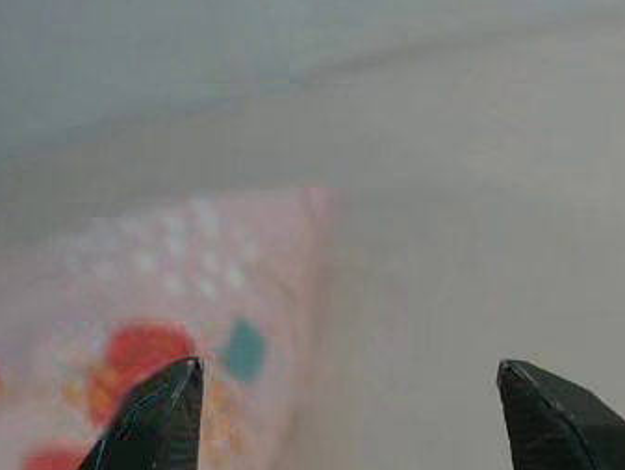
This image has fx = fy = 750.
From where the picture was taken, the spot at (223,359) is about 412 millimeters away.
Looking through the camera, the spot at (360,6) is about 842 millimeters away.
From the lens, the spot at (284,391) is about 441 millimeters away.
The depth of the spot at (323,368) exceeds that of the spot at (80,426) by 130 millimeters.
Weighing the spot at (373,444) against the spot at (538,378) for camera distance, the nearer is the spot at (538,378).
